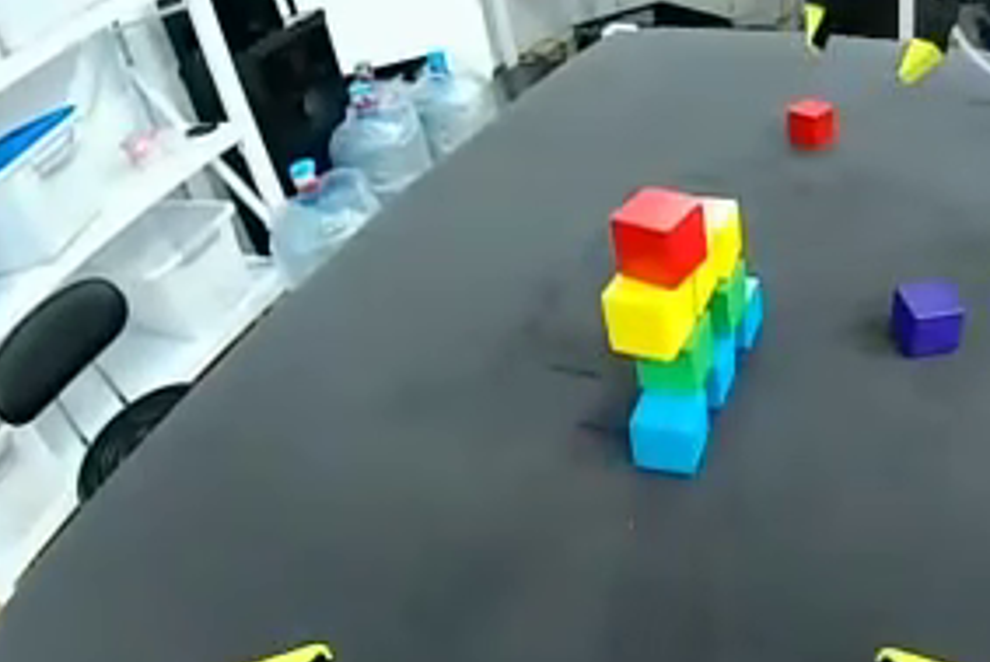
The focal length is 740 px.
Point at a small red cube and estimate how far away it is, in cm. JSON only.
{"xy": [813, 120], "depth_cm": 56.3}
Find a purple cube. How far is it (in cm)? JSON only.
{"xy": [928, 306], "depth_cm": 37.2}
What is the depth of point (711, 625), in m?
0.295
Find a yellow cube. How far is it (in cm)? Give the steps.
Location: (648, 320)
Edge pixels: (607, 320), (698, 316)
Size in pixels = √((698 − 607)² + (320 − 316)²) = 91 px
Real size ≈ 4.1 cm
Depth = focal length × real size ÷ size in pixels = 740 × 4.1 ÷ 91 = 33.3 cm
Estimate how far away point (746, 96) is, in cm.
68.4
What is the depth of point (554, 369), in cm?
42.8
